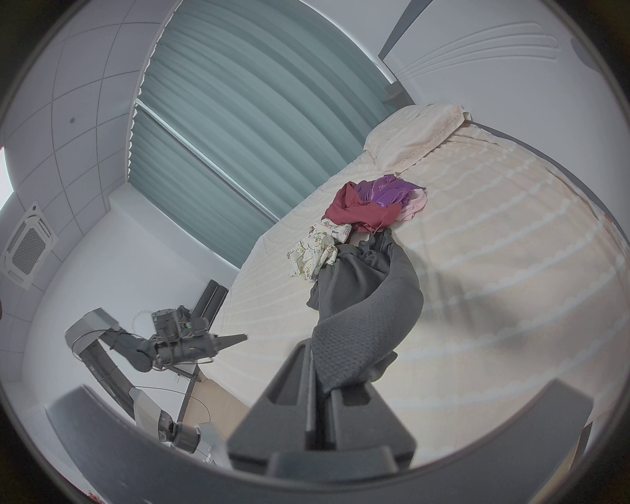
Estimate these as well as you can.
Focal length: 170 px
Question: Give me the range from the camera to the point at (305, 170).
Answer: 159.2 cm.

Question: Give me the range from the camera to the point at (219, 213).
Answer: 217.7 cm.

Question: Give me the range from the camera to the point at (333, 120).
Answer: 122.0 cm.

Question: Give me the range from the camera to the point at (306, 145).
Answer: 141.2 cm.

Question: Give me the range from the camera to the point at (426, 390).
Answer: 17.9 cm.

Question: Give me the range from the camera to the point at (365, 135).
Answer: 127.4 cm.

